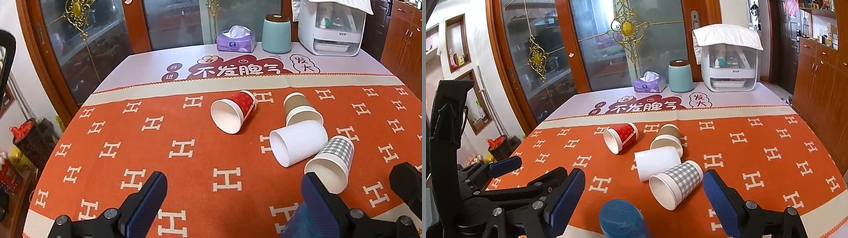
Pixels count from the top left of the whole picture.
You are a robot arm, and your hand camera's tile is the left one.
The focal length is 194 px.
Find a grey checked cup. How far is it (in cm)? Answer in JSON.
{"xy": [332, 163], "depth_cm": 25.3}
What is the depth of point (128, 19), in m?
0.67
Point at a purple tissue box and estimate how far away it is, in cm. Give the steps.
Position in the image: (236, 40)
Opposite edges: (216, 37), (255, 40)
Span in the image = sqrt((255 - 216)^2 + (40 - 37)^2) = 39 px
Real span: about 14.5 cm
Depth = focal length * real span / span in the image = 194 * 14.5 / 39 = 72.1 cm
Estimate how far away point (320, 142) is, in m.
0.31
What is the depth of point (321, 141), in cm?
31.0
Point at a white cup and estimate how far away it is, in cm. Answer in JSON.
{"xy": [298, 145], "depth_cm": 29.7}
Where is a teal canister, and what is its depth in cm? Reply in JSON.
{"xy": [276, 34], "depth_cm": 63.5}
